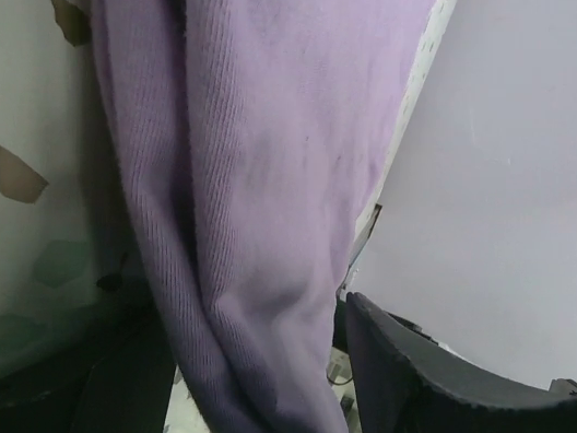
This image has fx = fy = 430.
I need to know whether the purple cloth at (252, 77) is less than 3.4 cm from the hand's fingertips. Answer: No.
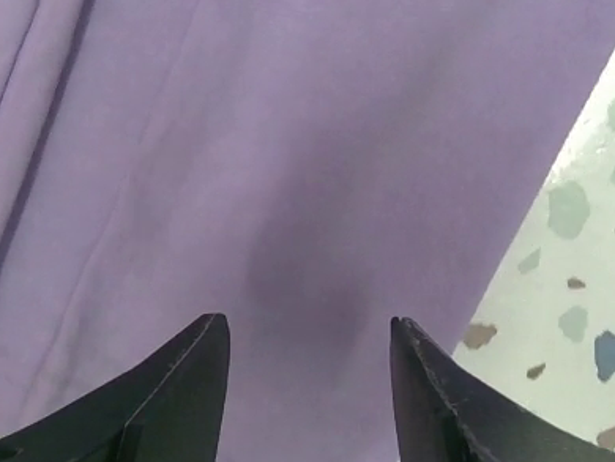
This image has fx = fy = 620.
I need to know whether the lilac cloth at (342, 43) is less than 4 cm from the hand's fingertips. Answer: No.
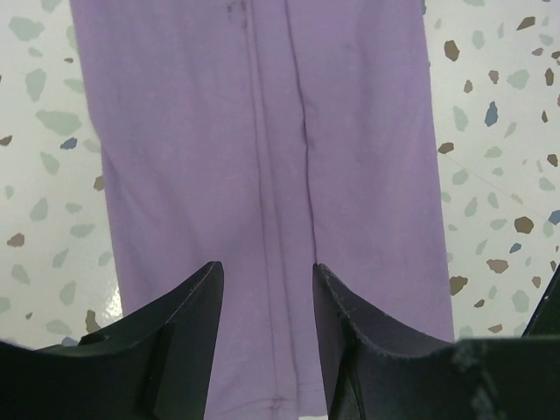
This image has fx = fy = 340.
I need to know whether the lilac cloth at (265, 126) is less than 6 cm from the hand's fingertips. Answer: No.
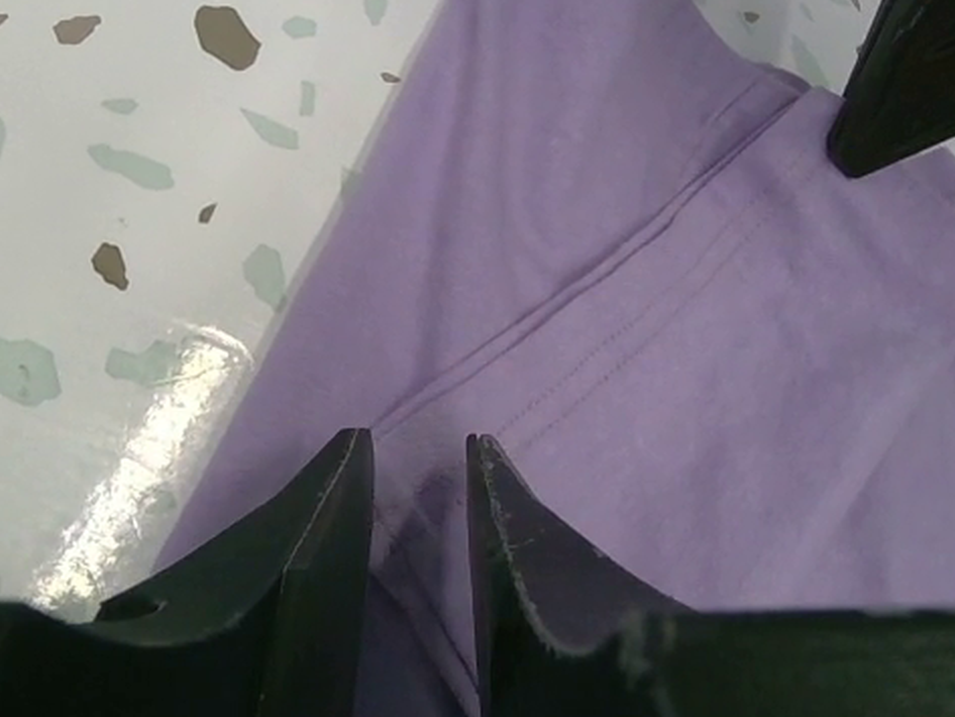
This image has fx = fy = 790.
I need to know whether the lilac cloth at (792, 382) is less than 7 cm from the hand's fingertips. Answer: No.
